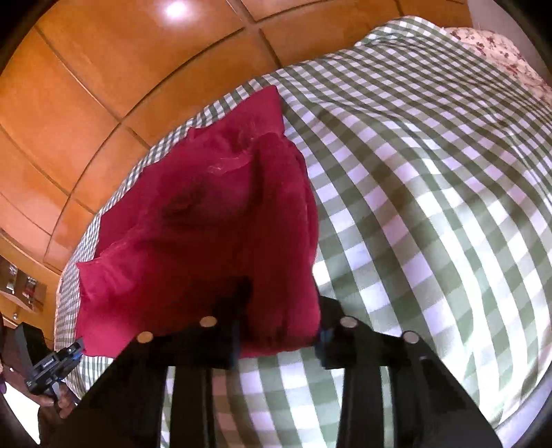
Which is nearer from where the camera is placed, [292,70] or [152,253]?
[152,253]

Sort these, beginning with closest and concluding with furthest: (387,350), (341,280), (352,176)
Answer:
(387,350), (341,280), (352,176)

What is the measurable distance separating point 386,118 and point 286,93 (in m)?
0.169

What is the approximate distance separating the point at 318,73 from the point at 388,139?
245 mm

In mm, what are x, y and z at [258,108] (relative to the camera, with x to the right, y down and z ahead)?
(-21, -156, 237)

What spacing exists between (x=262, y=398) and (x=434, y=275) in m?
0.124

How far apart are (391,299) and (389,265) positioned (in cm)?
2.0

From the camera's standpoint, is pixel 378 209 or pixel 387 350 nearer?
pixel 387 350

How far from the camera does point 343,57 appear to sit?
28.9cm

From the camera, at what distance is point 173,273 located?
158mm

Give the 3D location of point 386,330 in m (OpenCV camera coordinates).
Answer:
(0.061, 0.055, 0.096)

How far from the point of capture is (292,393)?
0.098m

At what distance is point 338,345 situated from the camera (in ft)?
0.236

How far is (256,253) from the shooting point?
4.92 inches

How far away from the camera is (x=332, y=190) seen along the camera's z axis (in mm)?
162

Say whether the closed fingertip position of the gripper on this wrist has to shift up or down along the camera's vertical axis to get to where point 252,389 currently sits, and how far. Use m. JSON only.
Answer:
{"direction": "down", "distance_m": 0.065}

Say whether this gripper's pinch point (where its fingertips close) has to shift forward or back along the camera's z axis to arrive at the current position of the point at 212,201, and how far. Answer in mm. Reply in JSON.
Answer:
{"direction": "forward", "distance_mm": 41}

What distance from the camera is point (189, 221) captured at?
174mm

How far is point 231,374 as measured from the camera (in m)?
0.118

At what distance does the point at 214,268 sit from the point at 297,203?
3.00 inches

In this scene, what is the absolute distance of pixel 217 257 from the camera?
0.496 ft

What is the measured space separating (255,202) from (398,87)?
0.261m

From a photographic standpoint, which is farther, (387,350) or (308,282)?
(308,282)

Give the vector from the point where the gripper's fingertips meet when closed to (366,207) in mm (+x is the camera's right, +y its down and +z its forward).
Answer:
(62, -53, 7)

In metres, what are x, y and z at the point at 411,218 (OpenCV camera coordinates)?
(0.082, -0.008, 0.108)

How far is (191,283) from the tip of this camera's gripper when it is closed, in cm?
6.8

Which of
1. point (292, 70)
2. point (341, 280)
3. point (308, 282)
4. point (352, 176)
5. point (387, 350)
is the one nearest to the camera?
point (387, 350)
